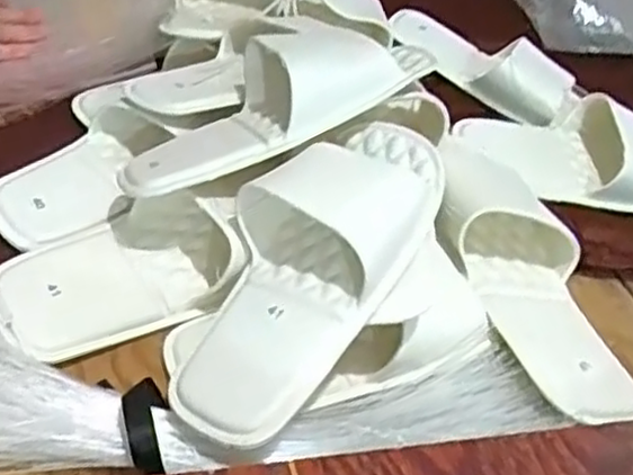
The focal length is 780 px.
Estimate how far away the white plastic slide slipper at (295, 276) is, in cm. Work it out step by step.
Opposite edges: (413, 135), (194, 432)
Physical span parallel to the image plane ~ 22.0 cm
Apparent span = sqrt((413 - 194)**2 + (432 - 135)**2) = 369 px
Depth = focal length * physical span / apparent span = 780 * 22.0 / 369 = 46.5 cm
